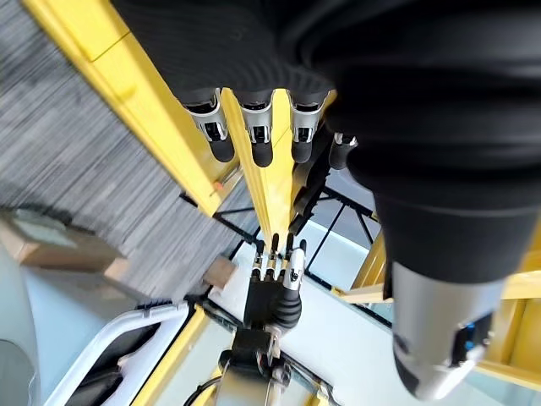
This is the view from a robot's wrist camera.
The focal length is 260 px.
Could you estimate how far point column 131, row 384 is from the camera? I need it in cm. Leave out the unit.
68.0

Depth-wise, how much farther is point column 112, row 184 than point column 204, row 72? I need it in cm. Leave out the unit.
72.8

Ranking point column 399, row 203 and point column 167, row 141 by distance from the camera, which comes out farther?
point column 167, row 141

How much is the distance from point column 399, row 203 to point column 159, row 215? I need it in cm. Leave out the unit.
109.3

nearer the camera? point column 95, row 229 or point column 159, row 215
point column 95, row 229

